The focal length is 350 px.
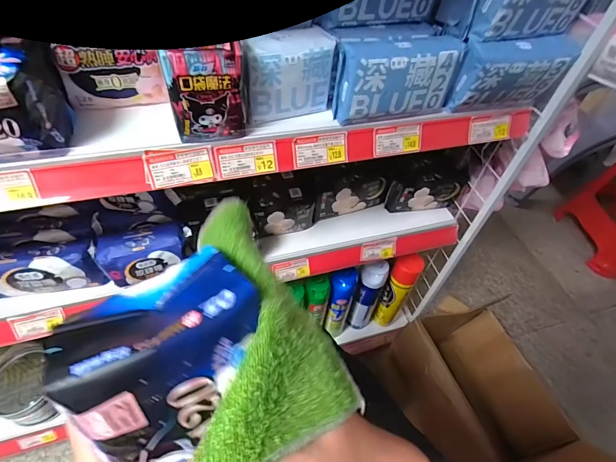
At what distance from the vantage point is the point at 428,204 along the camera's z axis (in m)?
0.72

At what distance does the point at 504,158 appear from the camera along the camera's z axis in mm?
655

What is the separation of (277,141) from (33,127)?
0.25m

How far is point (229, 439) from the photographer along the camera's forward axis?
151 mm

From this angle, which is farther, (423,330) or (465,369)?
(465,369)

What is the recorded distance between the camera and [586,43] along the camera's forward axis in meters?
0.44

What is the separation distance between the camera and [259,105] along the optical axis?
0.42m

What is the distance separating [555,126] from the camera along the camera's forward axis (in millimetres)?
614

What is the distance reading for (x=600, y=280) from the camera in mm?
1205

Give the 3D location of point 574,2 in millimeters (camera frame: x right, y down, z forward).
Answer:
(327, -280, 425)

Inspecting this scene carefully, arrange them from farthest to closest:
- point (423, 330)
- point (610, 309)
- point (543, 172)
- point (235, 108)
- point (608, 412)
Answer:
1. point (610, 309)
2. point (608, 412)
3. point (423, 330)
4. point (543, 172)
5. point (235, 108)

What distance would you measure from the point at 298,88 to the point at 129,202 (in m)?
0.32

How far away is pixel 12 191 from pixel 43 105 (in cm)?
9.6

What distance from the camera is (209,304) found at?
0.17 m

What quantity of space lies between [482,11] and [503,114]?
0.491 feet

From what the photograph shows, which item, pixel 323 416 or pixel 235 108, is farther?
pixel 235 108

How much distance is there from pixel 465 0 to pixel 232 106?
326 mm

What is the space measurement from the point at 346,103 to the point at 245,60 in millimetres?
130

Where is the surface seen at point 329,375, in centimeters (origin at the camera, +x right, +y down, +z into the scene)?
(1.3, 8.6, 20.7)

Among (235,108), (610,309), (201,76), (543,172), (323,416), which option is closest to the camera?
(323,416)

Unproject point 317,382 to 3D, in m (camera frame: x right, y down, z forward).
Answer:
(0.005, 0.086, 0.197)

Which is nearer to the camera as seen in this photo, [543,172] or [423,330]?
[543,172]

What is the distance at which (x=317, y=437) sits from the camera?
0.608 ft
